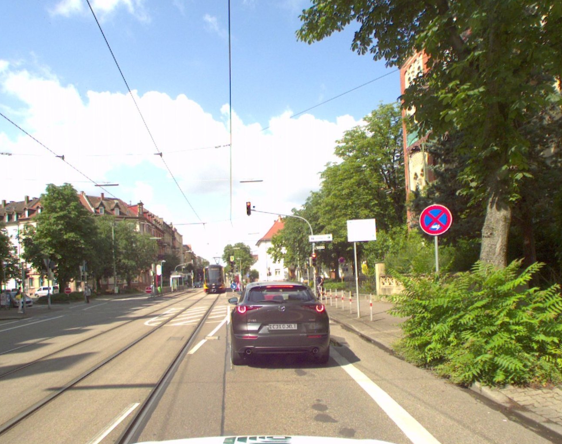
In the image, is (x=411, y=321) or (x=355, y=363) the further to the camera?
(x=411, y=321)

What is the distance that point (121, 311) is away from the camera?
23849 mm

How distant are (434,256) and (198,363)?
12.7 m

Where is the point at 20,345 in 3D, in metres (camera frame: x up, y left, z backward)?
(-3.35, 7.24, -10.74)

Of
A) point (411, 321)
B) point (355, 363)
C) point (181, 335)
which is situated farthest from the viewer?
point (181, 335)

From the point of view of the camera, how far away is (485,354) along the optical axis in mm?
5601

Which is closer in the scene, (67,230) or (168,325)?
(168,325)

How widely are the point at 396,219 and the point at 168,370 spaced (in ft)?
103

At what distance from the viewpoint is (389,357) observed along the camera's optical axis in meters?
8.27

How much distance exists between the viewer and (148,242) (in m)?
69.7

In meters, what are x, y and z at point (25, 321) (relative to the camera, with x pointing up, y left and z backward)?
(-5.38, 14.20, -21.67)

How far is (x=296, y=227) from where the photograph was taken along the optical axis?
47289 mm

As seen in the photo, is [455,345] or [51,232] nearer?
[455,345]

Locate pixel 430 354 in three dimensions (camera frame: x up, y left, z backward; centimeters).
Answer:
(-221, -247, -696)

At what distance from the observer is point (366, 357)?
8038mm

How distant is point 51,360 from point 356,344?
22.0 ft

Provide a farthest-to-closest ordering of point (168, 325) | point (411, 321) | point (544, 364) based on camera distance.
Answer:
point (168, 325)
point (411, 321)
point (544, 364)

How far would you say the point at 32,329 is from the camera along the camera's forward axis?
16106 mm

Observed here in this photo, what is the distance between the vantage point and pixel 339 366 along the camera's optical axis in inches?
291

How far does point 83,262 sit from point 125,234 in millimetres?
21191

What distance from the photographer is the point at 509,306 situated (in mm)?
6472

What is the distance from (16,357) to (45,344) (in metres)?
2.01

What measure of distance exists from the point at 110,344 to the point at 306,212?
1448 inches
